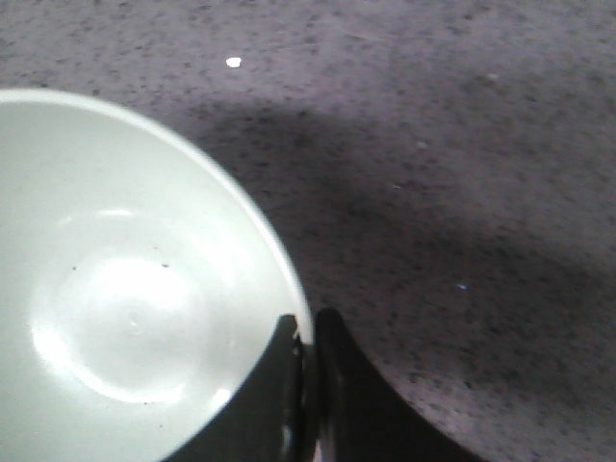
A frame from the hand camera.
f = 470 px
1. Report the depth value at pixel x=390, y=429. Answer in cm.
~6.7 centimetres
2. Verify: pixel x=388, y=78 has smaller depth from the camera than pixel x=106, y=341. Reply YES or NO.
NO
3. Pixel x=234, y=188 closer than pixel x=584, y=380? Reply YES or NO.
YES
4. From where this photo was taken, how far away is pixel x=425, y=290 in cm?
~19.7 centimetres
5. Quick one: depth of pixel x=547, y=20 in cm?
~19.6 centimetres
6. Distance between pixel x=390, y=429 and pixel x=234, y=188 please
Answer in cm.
~6.3 centimetres
